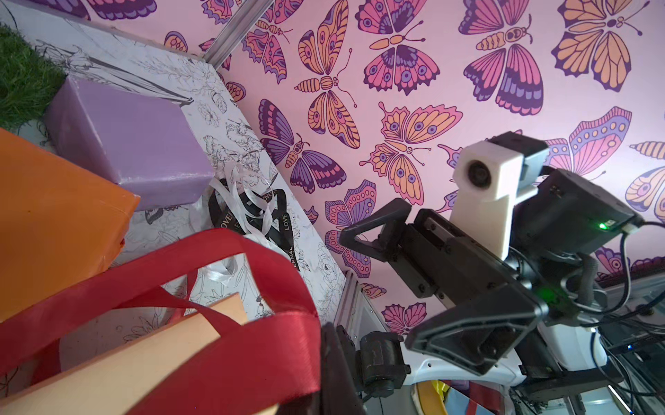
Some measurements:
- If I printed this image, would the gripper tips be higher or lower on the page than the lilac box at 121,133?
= lower
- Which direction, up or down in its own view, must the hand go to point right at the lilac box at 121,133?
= up
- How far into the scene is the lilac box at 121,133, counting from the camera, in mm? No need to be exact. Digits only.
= 270
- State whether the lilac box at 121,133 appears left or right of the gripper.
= left
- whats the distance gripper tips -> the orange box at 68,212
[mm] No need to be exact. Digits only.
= 243
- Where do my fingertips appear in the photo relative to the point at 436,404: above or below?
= above
